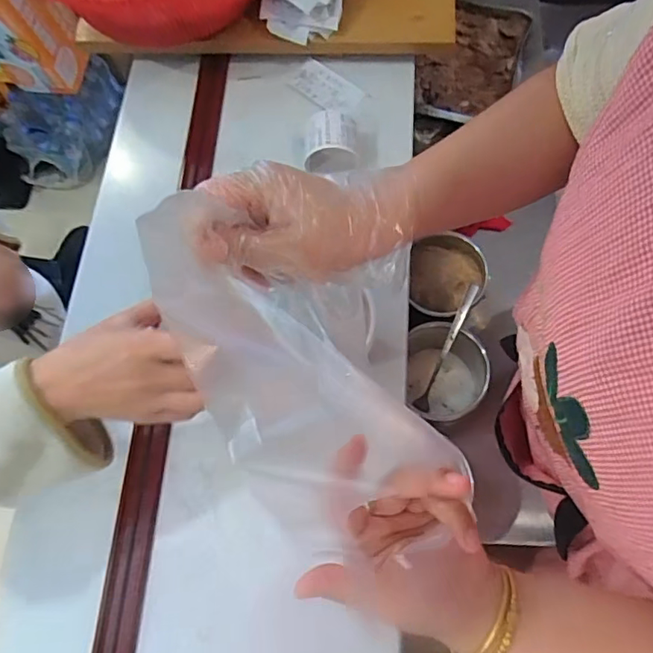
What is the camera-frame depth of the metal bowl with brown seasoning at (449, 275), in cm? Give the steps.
Edges: (449, 232), (449, 319)
Real size across the line of sight ≈ 10.9 cm
Size in pixels = 319 - 232 = 87 px
Focal length ≈ 540 px
Distance = focal length · real size / size in pixels = 540 · 10.9 / 87 = 67.7 cm
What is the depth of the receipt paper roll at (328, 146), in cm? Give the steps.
Edges: (331, 109), (331, 174)
Real size across the line of sight ≈ 8.0 cm
Size in pixels = 174 - 109 = 65 px
Distance = focal length · real size / size in pixels = 540 · 8.0 / 65 = 66.5 cm
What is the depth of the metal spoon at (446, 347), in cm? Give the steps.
Edges: (473, 283), (419, 409)
Real size across the line of sight ≈ 16.7 cm
Size in pixels = √((473 - 419)² + (409 - 283)²) = 137 px
Distance = focal length · real size / size in pixels = 540 · 16.7 / 137 = 65.8 cm
